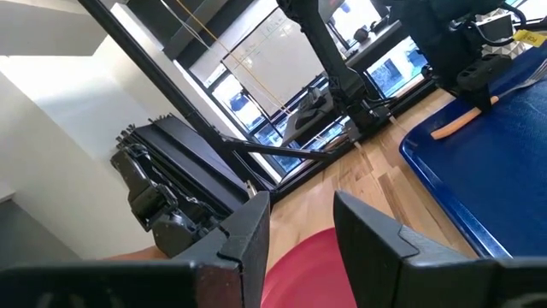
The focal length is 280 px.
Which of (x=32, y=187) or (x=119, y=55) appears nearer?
(x=32, y=187)

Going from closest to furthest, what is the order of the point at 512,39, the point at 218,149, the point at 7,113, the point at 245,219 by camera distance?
the point at 245,219 → the point at 512,39 → the point at 218,149 → the point at 7,113

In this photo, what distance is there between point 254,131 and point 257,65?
2.702 feet

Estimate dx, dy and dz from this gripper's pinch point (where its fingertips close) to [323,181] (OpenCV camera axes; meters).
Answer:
(0.104, 0.050, 0.603)

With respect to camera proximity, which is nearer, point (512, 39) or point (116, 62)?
point (512, 39)

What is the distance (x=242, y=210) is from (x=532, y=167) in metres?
0.374

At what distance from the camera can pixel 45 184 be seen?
2813 mm

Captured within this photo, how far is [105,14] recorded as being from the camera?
685mm

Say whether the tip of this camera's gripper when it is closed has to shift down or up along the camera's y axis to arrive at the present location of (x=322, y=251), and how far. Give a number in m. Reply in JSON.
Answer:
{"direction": "down", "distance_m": 0.140}

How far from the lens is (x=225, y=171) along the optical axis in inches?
135.64

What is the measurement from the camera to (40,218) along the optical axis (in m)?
2.885

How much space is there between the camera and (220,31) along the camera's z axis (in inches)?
133.16

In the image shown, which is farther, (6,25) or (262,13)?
(262,13)

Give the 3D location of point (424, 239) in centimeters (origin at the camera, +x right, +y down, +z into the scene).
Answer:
(3.6, 2.1, 6.8)

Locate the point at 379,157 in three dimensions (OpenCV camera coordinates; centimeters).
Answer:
(21.9, 0.6, 60.0)

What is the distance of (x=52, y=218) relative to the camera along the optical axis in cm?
289.0

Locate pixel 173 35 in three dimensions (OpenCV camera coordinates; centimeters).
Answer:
(-132.2, -149.2, 345.1)

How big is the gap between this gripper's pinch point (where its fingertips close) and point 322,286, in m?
0.341

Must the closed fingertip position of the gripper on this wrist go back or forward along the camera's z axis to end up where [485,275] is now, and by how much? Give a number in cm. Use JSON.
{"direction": "back", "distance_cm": 7.0}

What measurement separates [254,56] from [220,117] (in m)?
0.865

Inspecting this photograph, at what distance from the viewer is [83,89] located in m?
3.130

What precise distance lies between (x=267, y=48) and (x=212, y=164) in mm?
1553

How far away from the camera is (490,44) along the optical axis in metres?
0.395

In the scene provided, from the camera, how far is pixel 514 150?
348 mm

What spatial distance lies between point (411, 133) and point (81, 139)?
10.384 ft

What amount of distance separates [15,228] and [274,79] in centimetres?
315.7

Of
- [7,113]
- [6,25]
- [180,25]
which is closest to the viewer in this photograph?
[6,25]
